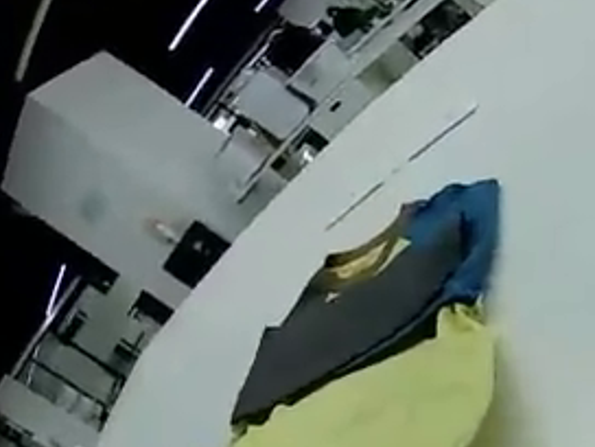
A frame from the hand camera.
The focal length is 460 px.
Q1. What distance is there between the spot at (99,222) and the spot at (141,288) (m)? Digits only.
A1. 0.6

Q2. Please report the distance between the lens and the spot at (252,257). Answer in m. Digits only.
A2. 1.1

Q3. What is the depth value of the spot at (108,71) (m)? Digits only.
A3. 3.4

Q4. Is it the spot at (366,25) or the spot at (14,163) that's farther from the camera?
A4. spot at (366,25)

Q5. depth from camera for the spot at (141,288)
Answer in m. Digits only.
A5. 3.5

Q6. What's the camera depth reading for the spot at (434,233) (m)? Digits only.
A6. 0.4

